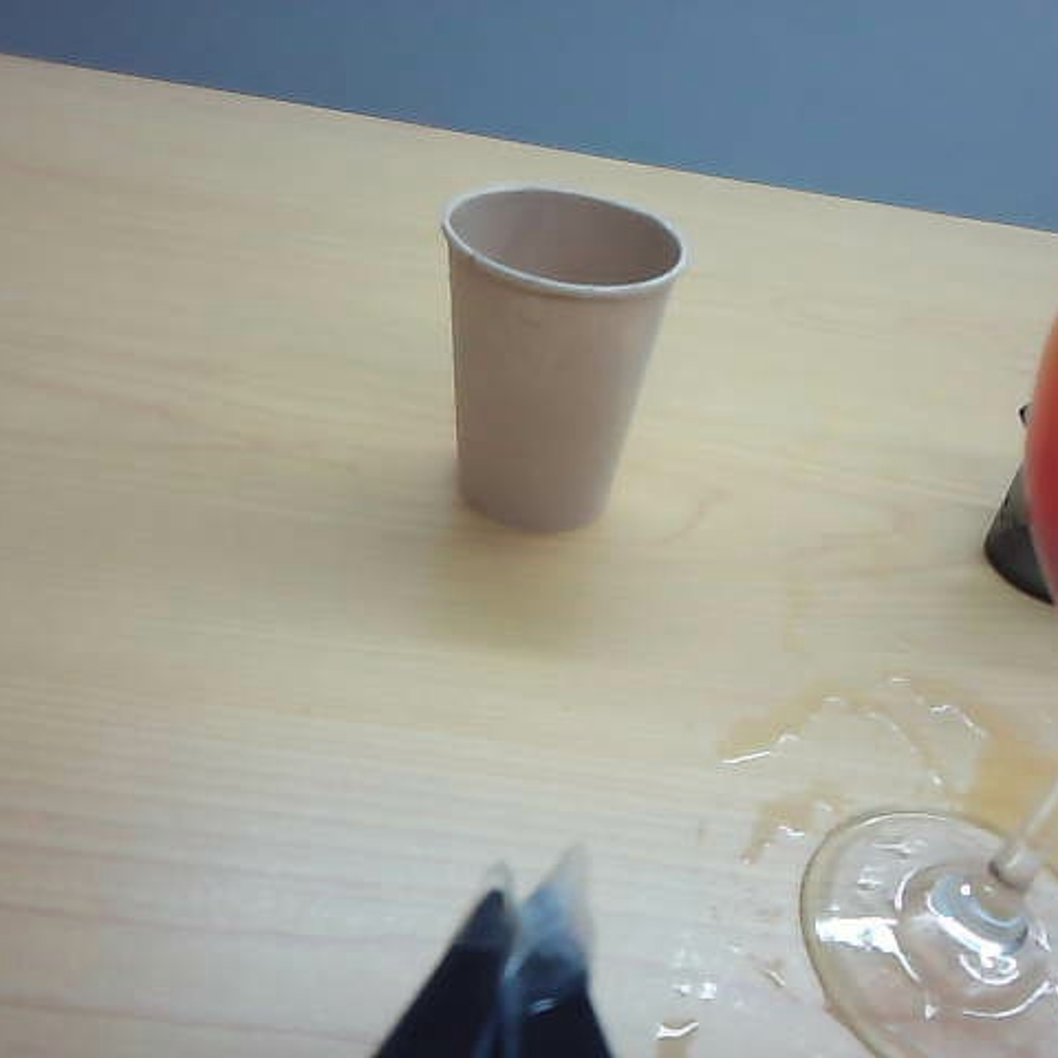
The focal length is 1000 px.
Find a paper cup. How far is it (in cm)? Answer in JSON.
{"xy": [552, 318], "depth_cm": 27.9}
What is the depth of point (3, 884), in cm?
21.3
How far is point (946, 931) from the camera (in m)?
0.236
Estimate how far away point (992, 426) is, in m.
0.448
